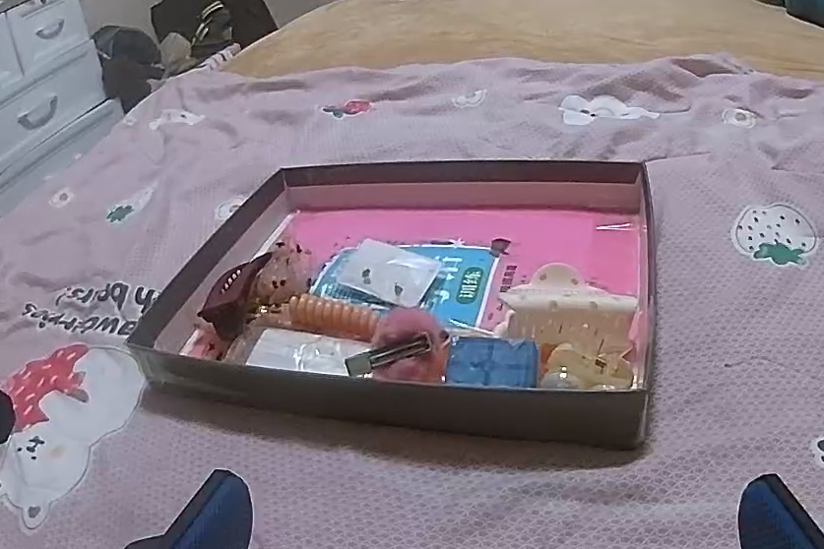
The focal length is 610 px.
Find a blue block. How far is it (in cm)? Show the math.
Position in the image: (480, 361)
Edges: (447, 360), (538, 364)
Size in the image = √((538 − 447)² + (364 − 360)²) = 91 px
True size ≈ 4.3 cm
Depth = focal length × true size / size in the image = 610 × 4.3 / 91 = 28.8 cm
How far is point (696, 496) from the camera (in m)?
0.247
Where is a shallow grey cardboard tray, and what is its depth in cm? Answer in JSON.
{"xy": [606, 419], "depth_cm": 27.1}
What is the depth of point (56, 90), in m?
1.235
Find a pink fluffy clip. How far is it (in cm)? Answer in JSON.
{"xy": [399, 326], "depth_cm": 30.2}
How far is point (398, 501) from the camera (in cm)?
26.8
